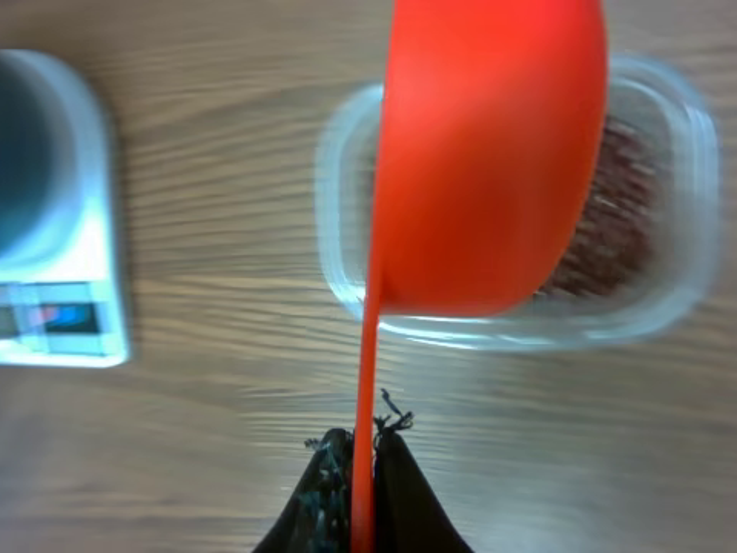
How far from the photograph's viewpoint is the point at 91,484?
384 mm

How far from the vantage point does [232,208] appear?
32.6 centimetres

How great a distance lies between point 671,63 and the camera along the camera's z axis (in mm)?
244

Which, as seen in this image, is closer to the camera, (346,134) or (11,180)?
(346,134)

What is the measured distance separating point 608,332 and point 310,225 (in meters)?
0.182

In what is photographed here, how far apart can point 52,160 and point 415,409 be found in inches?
10.59

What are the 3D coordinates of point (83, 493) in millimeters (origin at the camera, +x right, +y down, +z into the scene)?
(-221, 169, 388)

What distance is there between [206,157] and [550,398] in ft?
0.852

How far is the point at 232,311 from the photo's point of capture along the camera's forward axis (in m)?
0.333

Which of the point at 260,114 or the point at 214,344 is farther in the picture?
the point at 214,344

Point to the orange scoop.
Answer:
[495,154]

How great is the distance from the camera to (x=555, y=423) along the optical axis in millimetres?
277

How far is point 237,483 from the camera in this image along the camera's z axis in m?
0.344

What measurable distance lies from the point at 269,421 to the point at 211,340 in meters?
0.068

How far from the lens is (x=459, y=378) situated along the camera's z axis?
0.291 metres

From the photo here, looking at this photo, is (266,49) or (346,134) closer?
(346,134)

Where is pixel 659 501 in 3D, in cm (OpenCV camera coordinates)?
(15.7, 12.1, 26.4)

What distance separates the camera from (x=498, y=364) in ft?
0.930

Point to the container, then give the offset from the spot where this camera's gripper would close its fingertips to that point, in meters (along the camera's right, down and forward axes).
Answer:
[671, 309], offset (0.155, -0.017, 0.158)
